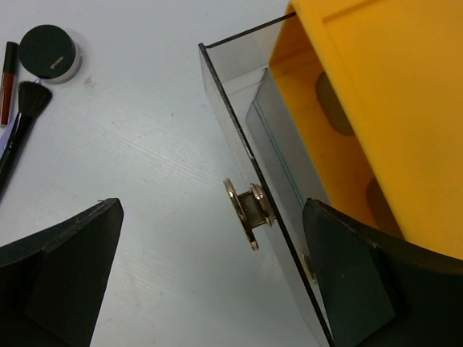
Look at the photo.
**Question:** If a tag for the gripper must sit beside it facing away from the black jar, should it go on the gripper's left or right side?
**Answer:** right

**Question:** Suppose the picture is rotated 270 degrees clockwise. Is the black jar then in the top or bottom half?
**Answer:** bottom

